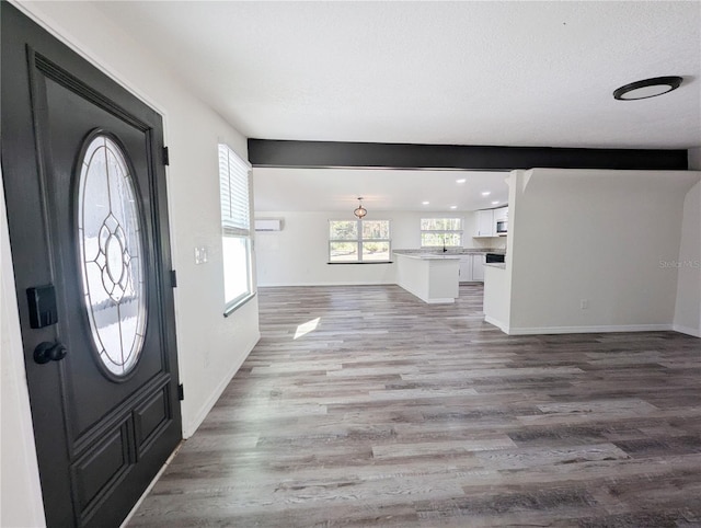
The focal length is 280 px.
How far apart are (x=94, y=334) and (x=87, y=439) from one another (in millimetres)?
419

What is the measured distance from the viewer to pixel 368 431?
1.98 meters

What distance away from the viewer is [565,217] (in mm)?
3797

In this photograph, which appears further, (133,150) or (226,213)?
(226,213)

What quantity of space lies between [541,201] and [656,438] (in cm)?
282

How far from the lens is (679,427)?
200 cm

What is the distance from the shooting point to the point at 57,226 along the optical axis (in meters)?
1.03

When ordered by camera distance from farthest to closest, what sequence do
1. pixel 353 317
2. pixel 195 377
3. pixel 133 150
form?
1. pixel 353 317
2. pixel 195 377
3. pixel 133 150

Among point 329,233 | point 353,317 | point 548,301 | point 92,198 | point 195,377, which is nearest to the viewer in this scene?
point 92,198

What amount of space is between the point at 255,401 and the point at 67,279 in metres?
1.74

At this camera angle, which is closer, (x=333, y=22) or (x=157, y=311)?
(x=333, y=22)

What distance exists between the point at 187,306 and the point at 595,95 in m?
3.45

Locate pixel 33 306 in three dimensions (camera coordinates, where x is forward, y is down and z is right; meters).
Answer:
(0.92, 0.14, -1.05)

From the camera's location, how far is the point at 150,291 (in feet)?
5.19

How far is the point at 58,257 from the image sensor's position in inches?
40.4

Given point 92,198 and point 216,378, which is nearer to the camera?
point 92,198

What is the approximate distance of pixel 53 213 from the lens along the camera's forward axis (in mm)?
1012

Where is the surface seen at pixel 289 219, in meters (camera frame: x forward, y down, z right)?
(8.17, -1.31, -1.79)

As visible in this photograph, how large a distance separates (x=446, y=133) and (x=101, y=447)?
3.55m

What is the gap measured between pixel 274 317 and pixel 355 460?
360 cm

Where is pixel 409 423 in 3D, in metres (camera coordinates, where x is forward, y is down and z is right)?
(2.06, 1.19, 0.44)

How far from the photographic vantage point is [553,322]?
3975mm

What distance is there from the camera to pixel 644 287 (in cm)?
398
